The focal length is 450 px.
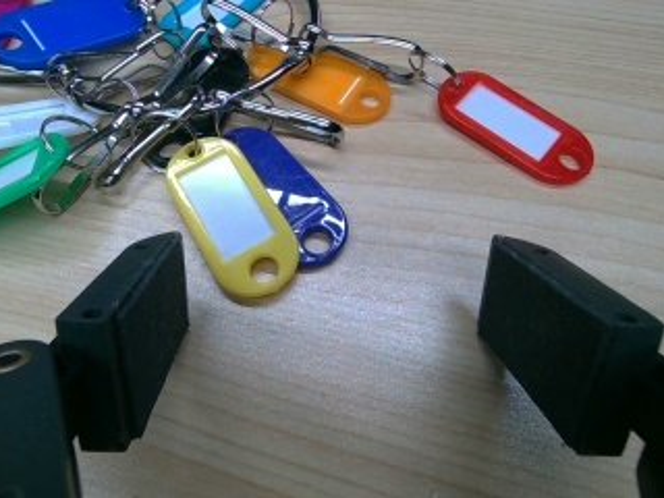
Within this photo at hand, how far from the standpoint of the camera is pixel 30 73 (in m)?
0.127

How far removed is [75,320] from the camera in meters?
0.058

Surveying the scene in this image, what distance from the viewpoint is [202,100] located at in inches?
4.77

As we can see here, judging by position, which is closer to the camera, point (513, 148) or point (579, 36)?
point (513, 148)

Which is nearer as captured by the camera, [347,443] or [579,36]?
[347,443]

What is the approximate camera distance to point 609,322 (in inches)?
2.50

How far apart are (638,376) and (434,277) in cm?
5.3

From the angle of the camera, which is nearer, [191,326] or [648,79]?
[191,326]

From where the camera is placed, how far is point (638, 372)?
2.56 inches

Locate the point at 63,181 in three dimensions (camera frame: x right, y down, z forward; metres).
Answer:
(-0.073, -0.018, 0.116)

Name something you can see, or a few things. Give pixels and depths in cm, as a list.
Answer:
- red tag [515, 125]: 13.5 cm
- yellow tag [227, 216]: 11.1 cm
- dark blue tag [301, 198]: 11.7 cm

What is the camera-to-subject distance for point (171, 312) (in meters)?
0.081

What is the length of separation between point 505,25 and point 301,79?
8.0cm

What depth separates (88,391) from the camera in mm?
60

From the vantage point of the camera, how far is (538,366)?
0.077 meters

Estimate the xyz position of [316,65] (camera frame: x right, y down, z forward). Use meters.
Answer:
(-0.005, -0.057, 0.141)

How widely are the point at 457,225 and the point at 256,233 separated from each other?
2.09 inches

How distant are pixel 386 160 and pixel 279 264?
47 mm
